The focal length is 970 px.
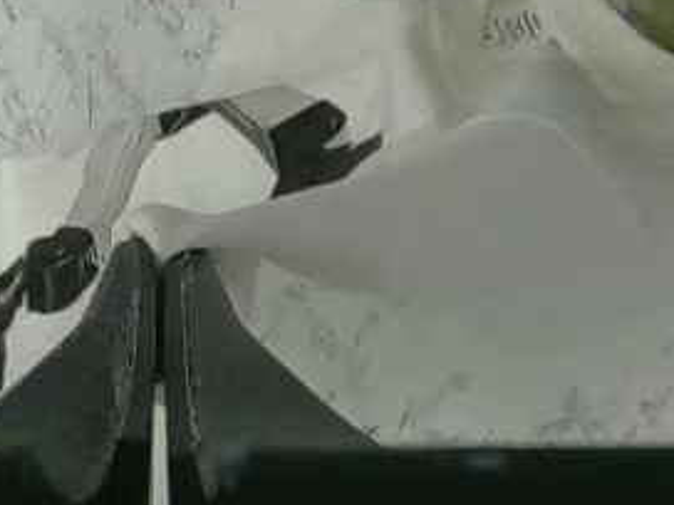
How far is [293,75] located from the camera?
55.1cm

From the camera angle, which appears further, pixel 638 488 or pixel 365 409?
pixel 365 409

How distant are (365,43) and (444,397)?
19.7cm

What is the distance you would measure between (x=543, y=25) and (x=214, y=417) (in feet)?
1.44

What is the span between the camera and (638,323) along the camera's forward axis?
1.402 feet

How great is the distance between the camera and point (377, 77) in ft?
1.62

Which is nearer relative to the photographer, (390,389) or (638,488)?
(638,488)

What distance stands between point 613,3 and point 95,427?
43.9 centimetres

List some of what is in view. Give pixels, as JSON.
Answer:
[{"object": "cloth", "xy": [454, 216]}]

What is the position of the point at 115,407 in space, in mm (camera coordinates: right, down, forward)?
(-20, 14, 85)

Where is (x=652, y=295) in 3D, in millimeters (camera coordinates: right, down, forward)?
(128, 16, 429)

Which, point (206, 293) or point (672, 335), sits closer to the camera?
point (206, 293)

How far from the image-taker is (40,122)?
2.139 ft

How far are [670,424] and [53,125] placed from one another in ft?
1.39

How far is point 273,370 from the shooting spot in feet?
0.32

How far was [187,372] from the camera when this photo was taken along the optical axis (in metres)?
0.10

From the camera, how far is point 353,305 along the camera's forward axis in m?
0.49

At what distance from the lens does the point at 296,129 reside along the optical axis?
0.50m
